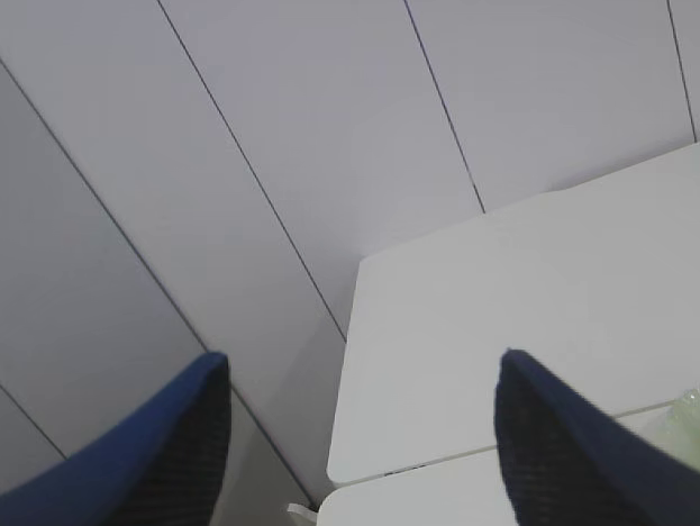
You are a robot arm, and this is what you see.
depth to pixel column 160, row 383: 1194 mm.
more distant: pixel column 626, row 453 or pixel column 492, row 478: Pixel column 492, row 478.
camera range to pixel column 454, row 127: 1032 mm.
pixel column 326, row 94 distance from pixel column 371, row 21: 150 mm.
